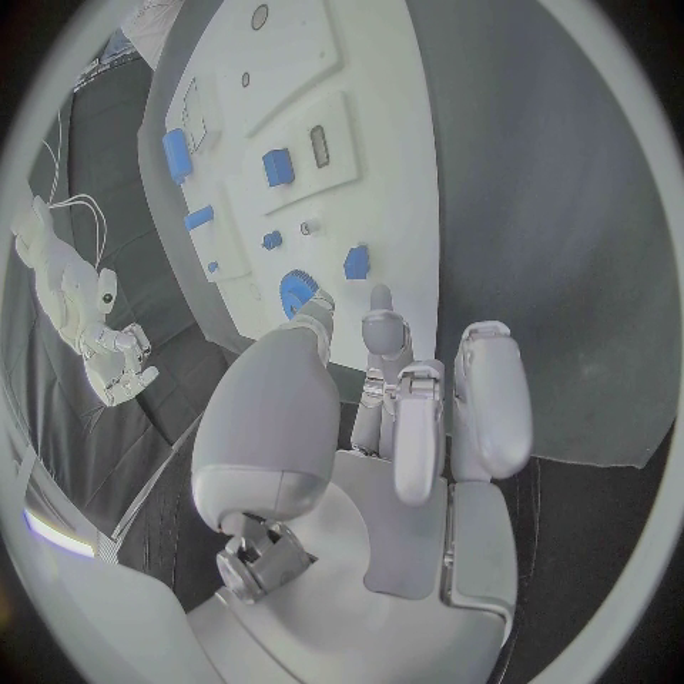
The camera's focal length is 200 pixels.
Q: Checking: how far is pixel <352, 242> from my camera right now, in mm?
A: 149 millimetres.
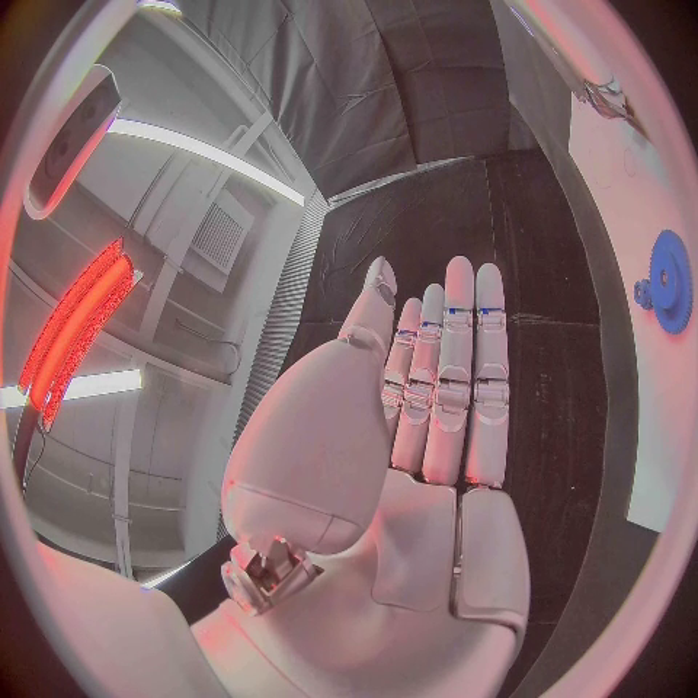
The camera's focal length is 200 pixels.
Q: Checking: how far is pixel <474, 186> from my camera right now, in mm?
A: 713 millimetres.
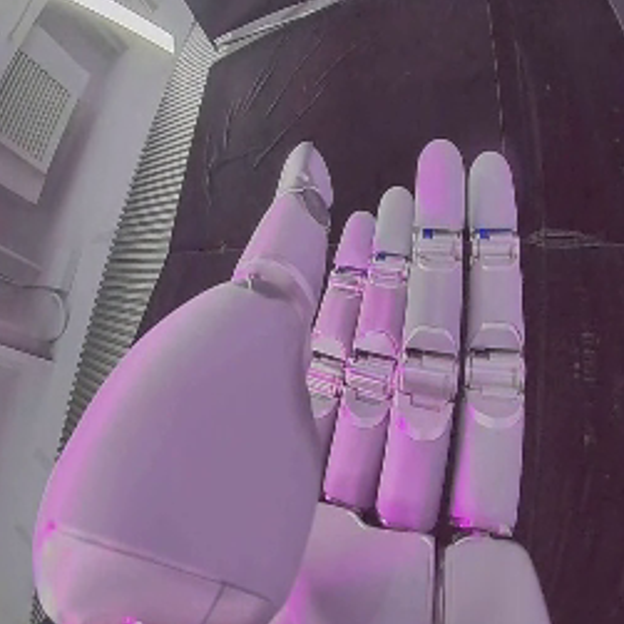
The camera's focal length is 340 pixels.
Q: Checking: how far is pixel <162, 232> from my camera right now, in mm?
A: 1144 millimetres.
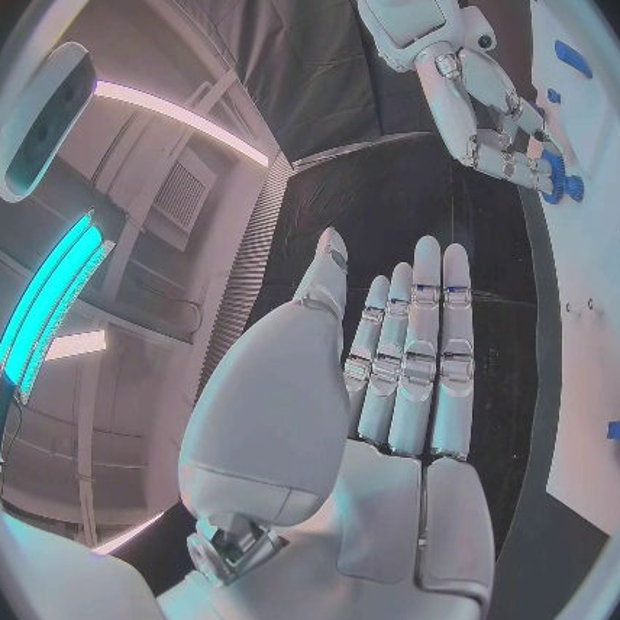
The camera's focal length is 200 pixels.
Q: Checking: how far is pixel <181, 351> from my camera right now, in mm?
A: 1477 millimetres.
